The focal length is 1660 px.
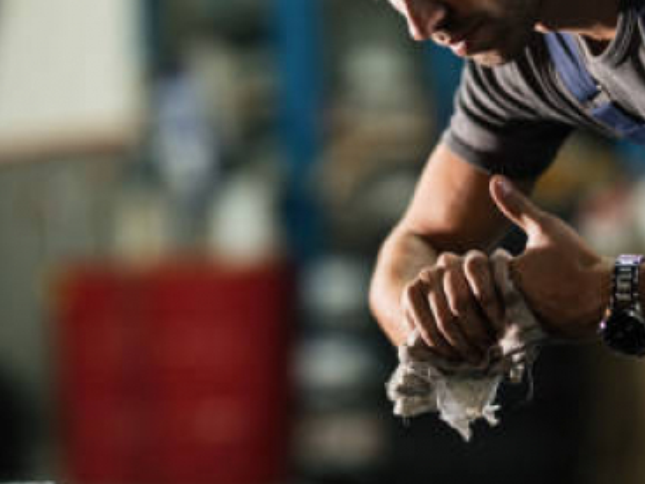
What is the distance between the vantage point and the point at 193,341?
23.3 feet

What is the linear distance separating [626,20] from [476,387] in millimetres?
397

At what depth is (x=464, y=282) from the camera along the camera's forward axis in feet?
5.03

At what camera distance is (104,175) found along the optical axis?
8.78m

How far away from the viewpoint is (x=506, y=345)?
1.53 meters

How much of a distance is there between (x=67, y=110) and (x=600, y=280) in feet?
25.6

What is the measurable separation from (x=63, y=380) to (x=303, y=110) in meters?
1.70

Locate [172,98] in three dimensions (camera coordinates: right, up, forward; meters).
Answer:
(-0.70, 0.67, 7.70)

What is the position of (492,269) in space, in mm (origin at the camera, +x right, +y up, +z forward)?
(155, -26, 1517)

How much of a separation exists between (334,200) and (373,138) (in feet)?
1.03

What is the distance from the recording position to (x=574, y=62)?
179 centimetres

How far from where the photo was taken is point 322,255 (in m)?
7.10

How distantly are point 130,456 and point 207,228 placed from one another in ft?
3.95

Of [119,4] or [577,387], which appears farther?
[119,4]

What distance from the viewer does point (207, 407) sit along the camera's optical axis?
7.14m

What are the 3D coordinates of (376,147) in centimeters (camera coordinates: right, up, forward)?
(23, 41, 717)

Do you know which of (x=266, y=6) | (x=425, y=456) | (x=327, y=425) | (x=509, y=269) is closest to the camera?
(x=509, y=269)

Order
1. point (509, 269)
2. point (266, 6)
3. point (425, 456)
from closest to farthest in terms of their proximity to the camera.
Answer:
point (509, 269) < point (425, 456) < point (266, 6)

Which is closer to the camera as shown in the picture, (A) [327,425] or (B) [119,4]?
(A) [327,425]

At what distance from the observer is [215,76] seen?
7.96 metres

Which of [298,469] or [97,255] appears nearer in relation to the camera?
[298,469]

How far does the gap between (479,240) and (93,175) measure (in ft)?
22.9

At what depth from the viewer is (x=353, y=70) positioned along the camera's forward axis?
7.57 metres
